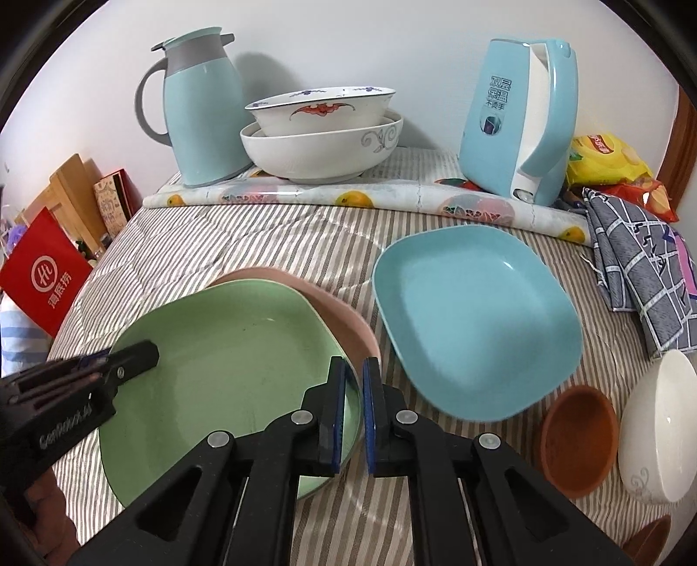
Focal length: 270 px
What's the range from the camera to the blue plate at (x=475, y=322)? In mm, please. 174 millimeters
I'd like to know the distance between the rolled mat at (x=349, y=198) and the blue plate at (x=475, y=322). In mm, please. 165 millimeters
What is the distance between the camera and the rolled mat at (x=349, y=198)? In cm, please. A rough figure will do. 25 centimeters
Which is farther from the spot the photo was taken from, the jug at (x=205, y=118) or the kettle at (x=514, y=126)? the jug
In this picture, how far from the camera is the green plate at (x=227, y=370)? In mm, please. 152 millimeters
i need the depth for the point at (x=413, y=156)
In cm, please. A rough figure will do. 34 centimeters
